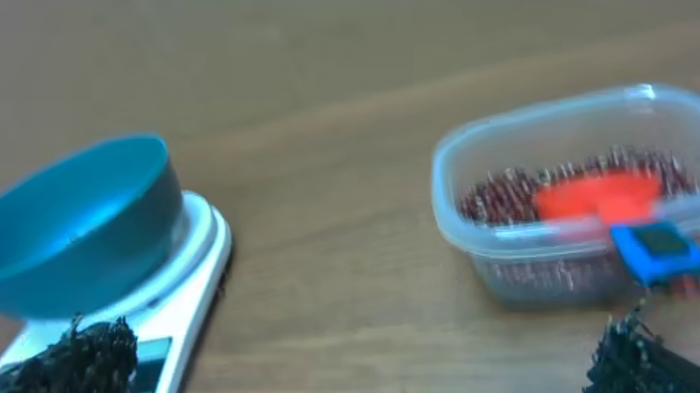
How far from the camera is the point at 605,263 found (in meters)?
0.23

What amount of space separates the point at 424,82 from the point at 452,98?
2.79 inches

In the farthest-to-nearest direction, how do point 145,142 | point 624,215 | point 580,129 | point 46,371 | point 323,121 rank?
point 323,121, point 145,142, point 580,129, point 624,215, point 46,371

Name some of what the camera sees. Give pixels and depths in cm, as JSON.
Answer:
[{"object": "tub", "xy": [491, 199], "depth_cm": 30.8}]

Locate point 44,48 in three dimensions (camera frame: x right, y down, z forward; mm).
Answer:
(-395, -192, 618)

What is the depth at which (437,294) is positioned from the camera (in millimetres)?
307

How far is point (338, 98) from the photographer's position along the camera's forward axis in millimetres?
614

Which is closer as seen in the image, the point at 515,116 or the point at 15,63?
the point at 515,116

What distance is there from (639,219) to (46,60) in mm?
704

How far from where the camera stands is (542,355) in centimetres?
25.1

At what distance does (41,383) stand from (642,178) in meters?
0.29

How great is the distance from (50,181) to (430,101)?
380mm

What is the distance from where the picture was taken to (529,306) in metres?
0.27

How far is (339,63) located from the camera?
58.5cm

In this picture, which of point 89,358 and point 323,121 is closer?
point 89,358

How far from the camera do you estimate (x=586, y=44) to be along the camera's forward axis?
526 millimetres

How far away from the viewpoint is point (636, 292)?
25.4cm

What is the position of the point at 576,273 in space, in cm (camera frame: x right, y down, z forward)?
(11.6, 4.0, 23.9)
